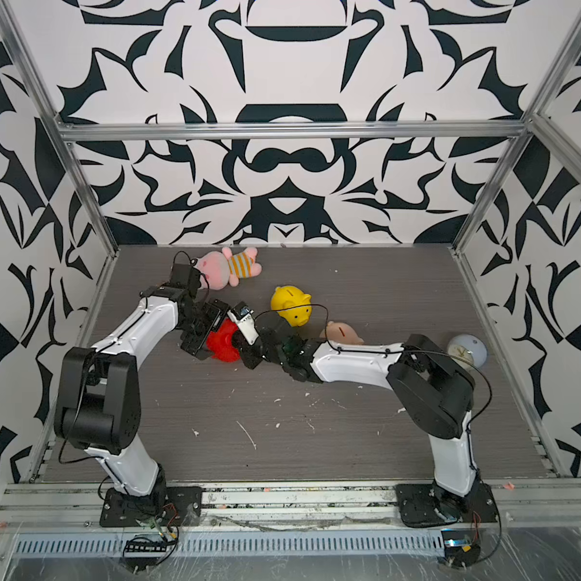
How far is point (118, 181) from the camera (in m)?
1.076
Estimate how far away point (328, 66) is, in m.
0.843
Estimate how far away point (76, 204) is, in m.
1.076
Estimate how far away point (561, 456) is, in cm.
85.6
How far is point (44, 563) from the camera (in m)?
0.696
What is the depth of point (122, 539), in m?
0.717
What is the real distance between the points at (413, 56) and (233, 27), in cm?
40.7
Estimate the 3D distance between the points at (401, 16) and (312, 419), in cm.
90.7
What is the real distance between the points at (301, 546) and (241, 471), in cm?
18.4
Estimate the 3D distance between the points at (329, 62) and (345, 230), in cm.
52.6
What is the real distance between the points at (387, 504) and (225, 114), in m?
0.975
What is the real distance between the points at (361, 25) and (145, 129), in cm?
56.8
